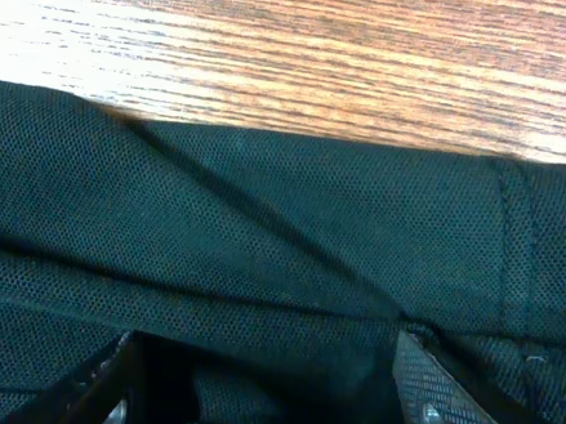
| TCP aim correction toward the dark fabric at (255, 244) | 0.6 cm to the left / 1.9 cm up |
| fingertip plane to the dark fabric at (255, 244) | 1.5 cm |
